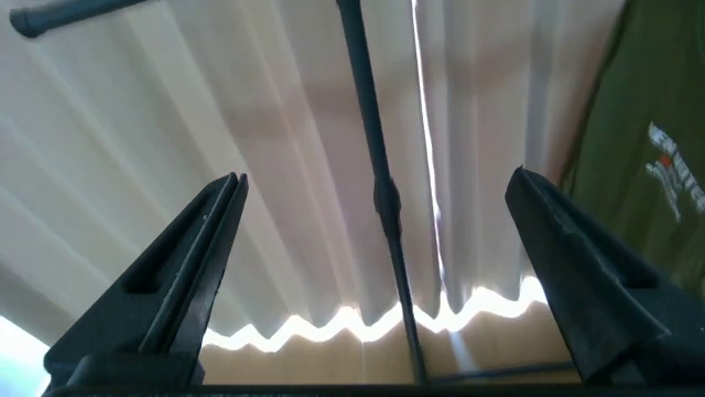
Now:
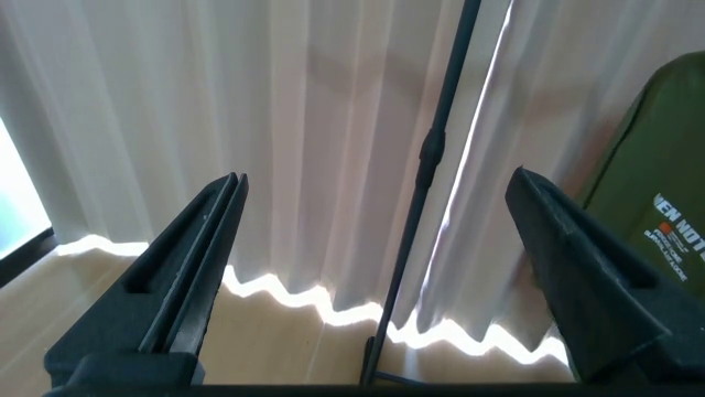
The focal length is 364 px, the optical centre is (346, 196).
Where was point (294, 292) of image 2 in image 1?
[322, 325]
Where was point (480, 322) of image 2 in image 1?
[510, 282]
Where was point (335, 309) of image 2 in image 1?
[367, 323]
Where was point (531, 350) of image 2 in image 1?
hidden
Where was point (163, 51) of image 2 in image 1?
[80, 167]
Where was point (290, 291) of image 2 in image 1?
[317, 325]
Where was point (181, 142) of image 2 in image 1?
[145, 241]
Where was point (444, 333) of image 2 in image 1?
[479, 304]
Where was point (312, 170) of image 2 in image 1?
[284, 216]
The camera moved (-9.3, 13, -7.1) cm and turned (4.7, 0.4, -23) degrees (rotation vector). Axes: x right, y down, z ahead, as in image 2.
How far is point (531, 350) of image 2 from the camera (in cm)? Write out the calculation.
In image 1: hidden, so can't triangulate
Depth ~ 114.5 cm
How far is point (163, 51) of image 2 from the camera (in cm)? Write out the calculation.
In image 1: (80, 167)
Lens distortion: small
Corrected for the turn = (80, 167) rotated by (-4.7, -0.4, 23) degrees = (106, 95)
Disparity in x = 106 - 163 = -57 px
Pixels from centre = 106 - 346 = -240 px
Depth = (focal length * move right - pixels from centre * move ahead) / disparity = (364 * (-9.3) - (-240) * (-7.1)) / (-57) = (-3385.2 - 1704) / (-57) = -5089.2 / (-57) = 89.3 cm
